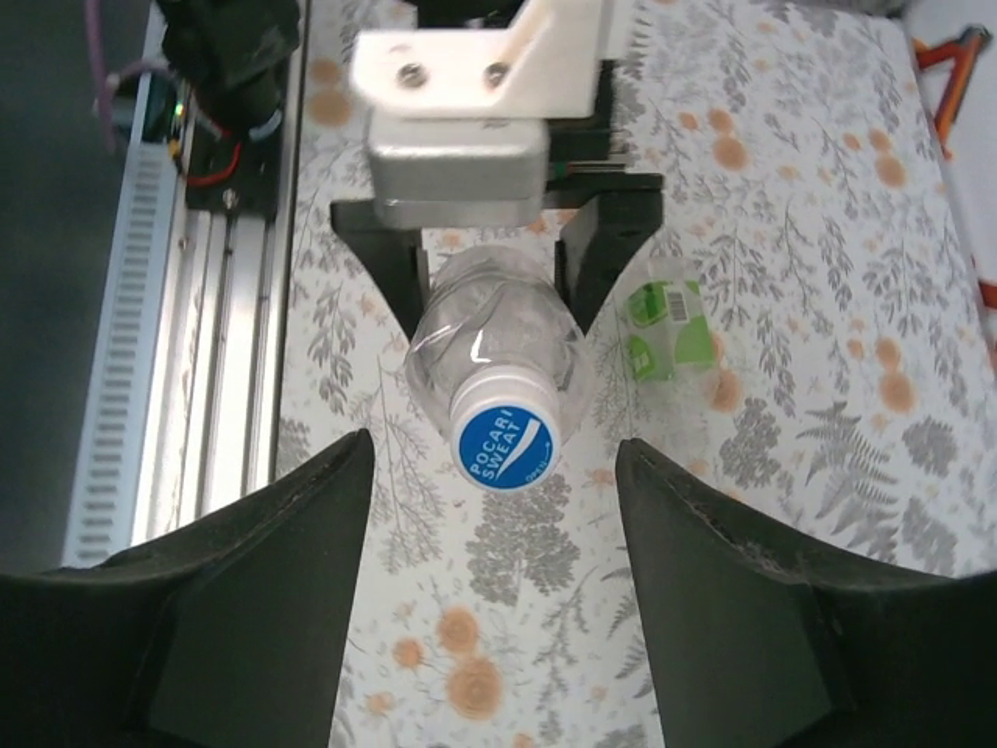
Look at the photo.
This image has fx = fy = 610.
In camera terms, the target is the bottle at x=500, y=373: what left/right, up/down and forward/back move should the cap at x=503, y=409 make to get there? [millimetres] 1 mm to the left; 9 mm up; 10 mm forward
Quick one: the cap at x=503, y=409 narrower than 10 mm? no
